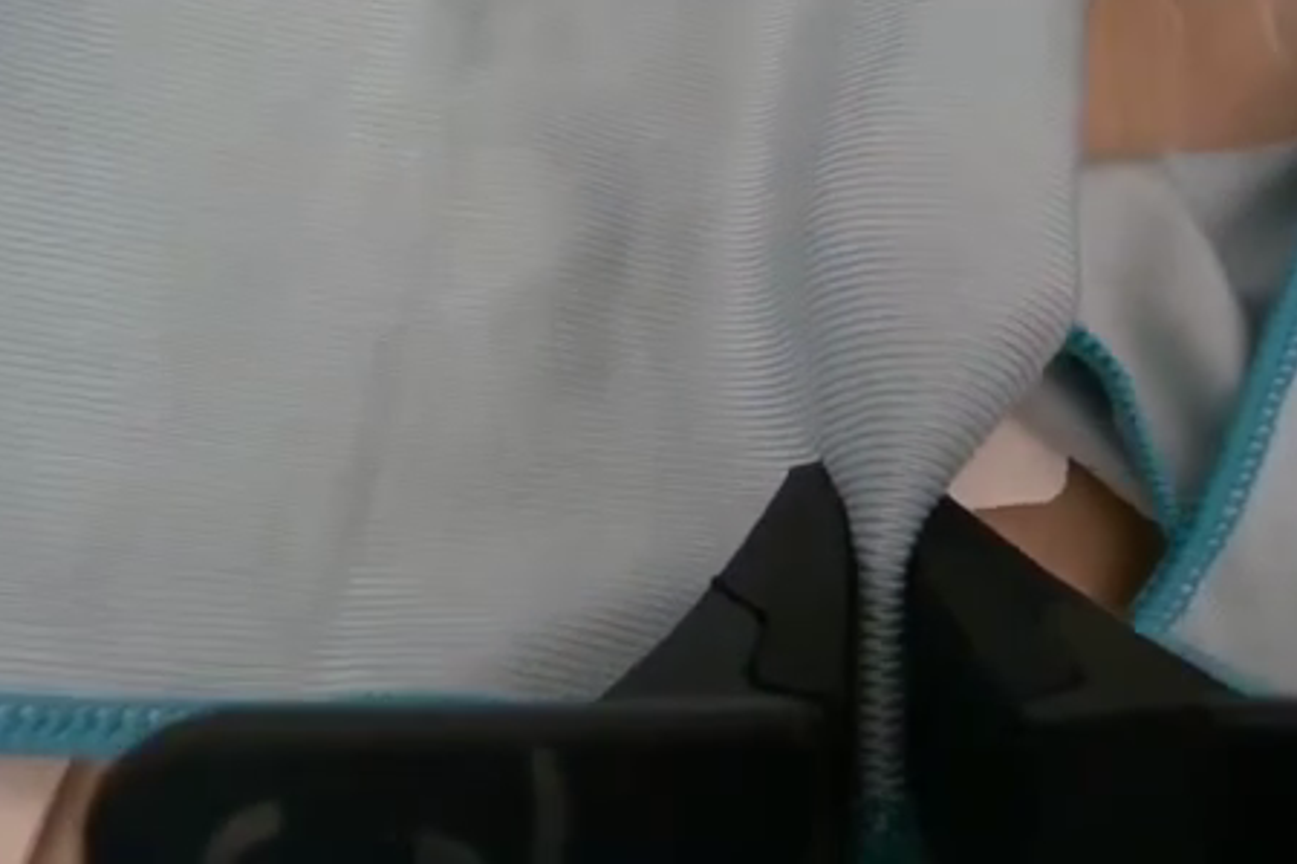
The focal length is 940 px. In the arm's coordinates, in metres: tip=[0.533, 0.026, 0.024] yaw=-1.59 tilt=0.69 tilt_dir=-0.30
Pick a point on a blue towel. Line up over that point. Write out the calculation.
Blue towel: pixel (888, 518)
Where the gripper would land: (805, 540)
Gap right in the image: about -0.004 m
Gap up in the image: about -0.003 m
Image right, in the arm's axes = (cos(yaw), sin(yaw)) = (cos(-1.59), sin(-1.59)) = (-0.019, -1.000)
Image up, in the arm's axes = (-sin(yaw), cos(yaw)) = (1.000, -0.019)
Move = gap right * image right + gap up * image up = -0.004 * (-0.019, -1.000) + (-0.003) * (1.000, -0.019) = (-0.003, 0.004) m
Goal = tip + move = (0.533, 0.026) + (-0.003, 0.004) = (0.530, 0.030) m
Distance to move = sqrt((-0.003)^2 + 0.004^2) = 0.005 m
Lined up before moving (within 0.02 m)? 0.005 < 0.02, so yes
